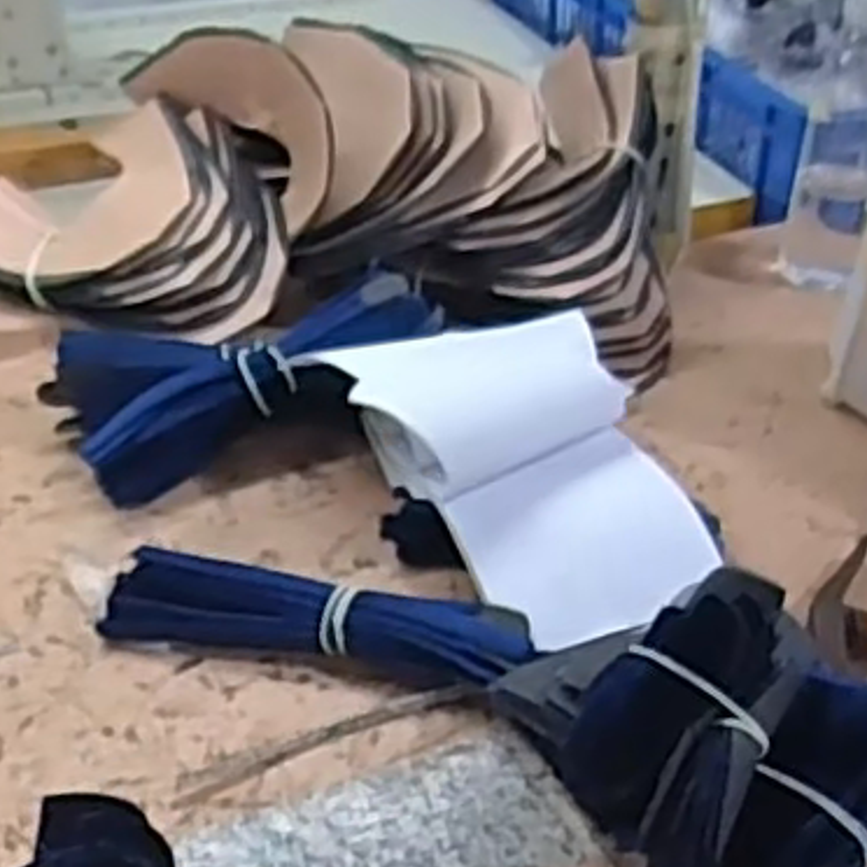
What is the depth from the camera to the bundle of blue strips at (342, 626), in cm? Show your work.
Opposite edges: (109, 591), (537, 657)
Real span parallel to the image plane ≈ 20.8 cm
Span in pixels = √((537 - 109)² + (657 - 591)²) = 433 px
Focal length ≈ 1350 px
Depth = focal length · real span / span in pixels = 1350 · 20.8 / 433 = 64.8 cm
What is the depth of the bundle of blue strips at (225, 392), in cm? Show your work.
Opposite edges: (79, 457), (419, 293)
Real span parallel to the image plane ≈ 20.8 cm
Span in pixels = √((419 - 79)² + (457 - 293)²) = 377 px
Depth = focal length · real span / span in pixels = 1350 · 20.8 / 377 = 74.5 cm
